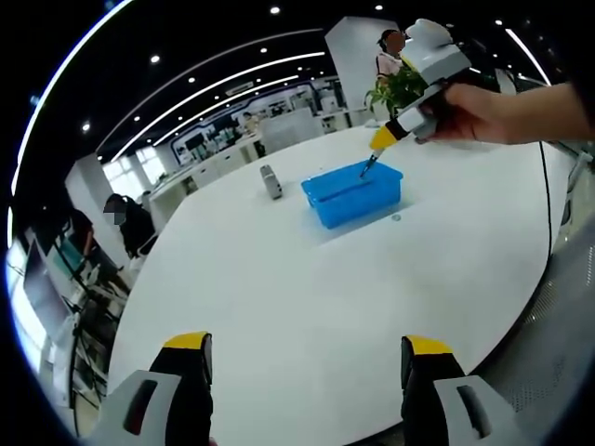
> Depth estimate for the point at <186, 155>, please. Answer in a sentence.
The point at <186, 155> has a depth from the camera of 433.9 centimeters.
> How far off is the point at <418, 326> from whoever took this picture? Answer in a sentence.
The point at <418, 326> is at a depth of 16.4 centimeters.
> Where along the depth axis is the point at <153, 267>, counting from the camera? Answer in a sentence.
In this image, the depth of the point at <153, 267> is roughly 45.4 centimeters.
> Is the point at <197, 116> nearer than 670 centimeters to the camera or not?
yes
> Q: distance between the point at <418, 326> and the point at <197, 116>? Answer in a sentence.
The distance separating the point at <418, 326> and the point at <197, 116> is roughly 598.3 centimeters.
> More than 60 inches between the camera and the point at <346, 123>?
yes
